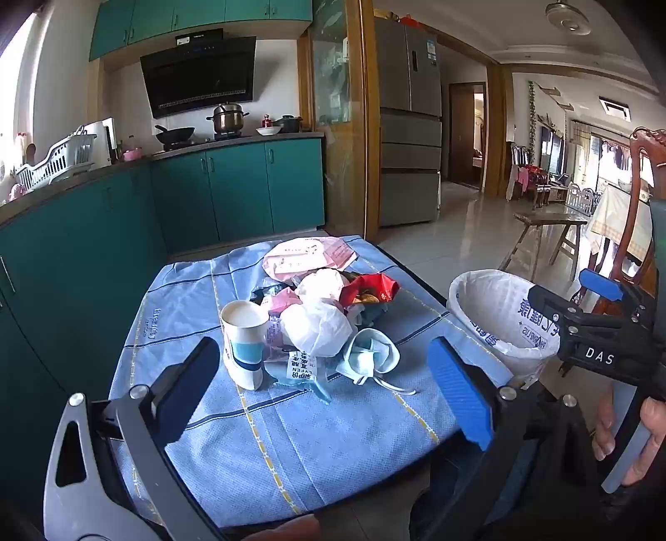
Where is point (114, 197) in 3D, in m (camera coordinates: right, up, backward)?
(-0.971, 0.326, -0.868)

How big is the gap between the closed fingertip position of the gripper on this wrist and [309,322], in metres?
0.135

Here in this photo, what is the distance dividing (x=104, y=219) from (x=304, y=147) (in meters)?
1.410

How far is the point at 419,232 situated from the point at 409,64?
4.728 feet

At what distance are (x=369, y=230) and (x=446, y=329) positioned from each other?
4.501ft

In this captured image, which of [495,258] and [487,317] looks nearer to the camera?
[487,317]

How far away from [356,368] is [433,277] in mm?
1303

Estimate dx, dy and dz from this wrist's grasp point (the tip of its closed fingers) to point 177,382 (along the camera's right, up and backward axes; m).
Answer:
(-0.049, -0.005, 0.059)

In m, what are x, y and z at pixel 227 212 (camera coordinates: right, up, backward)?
(-0.685, 0.399, -1.744)

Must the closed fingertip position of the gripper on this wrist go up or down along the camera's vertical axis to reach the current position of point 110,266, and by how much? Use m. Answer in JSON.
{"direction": "up", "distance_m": 0.038}

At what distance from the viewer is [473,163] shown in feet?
14.249

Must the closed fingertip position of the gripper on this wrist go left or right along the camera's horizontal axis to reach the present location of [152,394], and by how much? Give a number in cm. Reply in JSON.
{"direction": "left", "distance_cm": 5.4}

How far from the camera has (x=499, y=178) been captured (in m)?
3.293

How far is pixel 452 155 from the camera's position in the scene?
13.715ft

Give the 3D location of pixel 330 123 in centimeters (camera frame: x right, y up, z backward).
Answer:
(6.0, 103.0, -162.2)

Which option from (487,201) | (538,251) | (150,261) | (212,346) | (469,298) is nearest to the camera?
(212,346)

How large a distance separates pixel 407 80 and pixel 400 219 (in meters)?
1.206

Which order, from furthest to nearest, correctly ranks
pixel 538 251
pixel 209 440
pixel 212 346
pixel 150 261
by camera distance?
pixel 150 261 > pixel 538 251 > pixel 209 440 > pixel 212 346

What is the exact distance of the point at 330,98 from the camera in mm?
1510

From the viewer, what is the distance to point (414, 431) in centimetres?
21.5

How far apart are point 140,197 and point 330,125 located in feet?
4.458

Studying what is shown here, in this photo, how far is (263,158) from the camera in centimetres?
166.2

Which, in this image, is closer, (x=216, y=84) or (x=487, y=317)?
(x=487, y=317)

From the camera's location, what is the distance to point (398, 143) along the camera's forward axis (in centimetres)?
177.8

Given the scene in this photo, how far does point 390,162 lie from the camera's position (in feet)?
6.023

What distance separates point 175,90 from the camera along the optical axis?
1425 millimetres

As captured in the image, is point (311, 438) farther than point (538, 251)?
No
